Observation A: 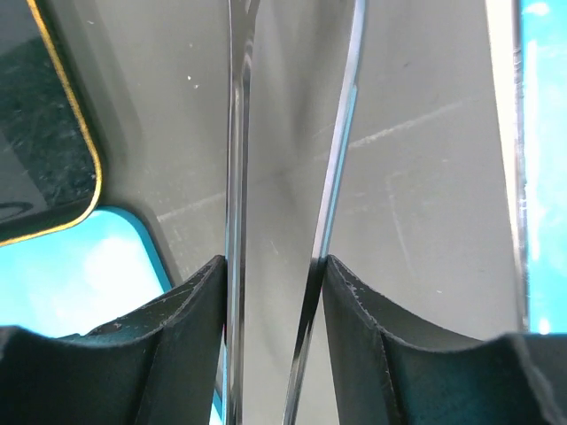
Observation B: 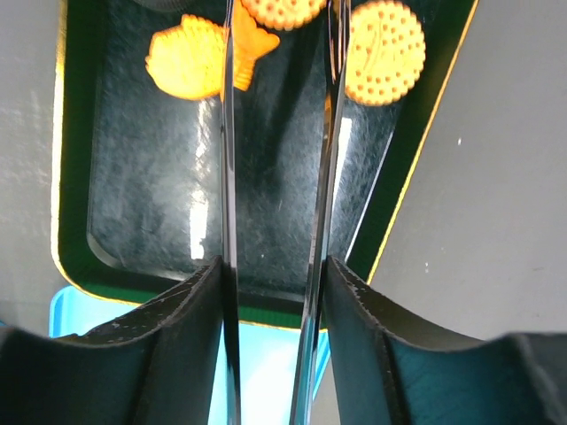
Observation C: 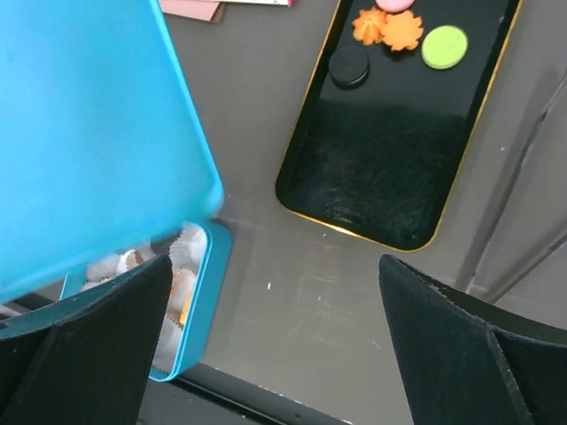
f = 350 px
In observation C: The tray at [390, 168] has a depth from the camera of 38.1 cm.
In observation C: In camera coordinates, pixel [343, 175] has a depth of 39.5 cm.
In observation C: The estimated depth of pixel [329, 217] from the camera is 39.5 cm.
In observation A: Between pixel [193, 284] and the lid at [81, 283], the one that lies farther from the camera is the lid at [81, 283].
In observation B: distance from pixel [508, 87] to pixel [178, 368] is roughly 22.4 cm
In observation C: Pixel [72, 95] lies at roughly 18.4 cm from the camera.
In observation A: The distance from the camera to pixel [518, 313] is 20.1 cm.
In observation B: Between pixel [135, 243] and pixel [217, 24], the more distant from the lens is pixel [135, 243].
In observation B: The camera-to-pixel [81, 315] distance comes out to 22.9 cm.
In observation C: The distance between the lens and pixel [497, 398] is 6.9 cm.
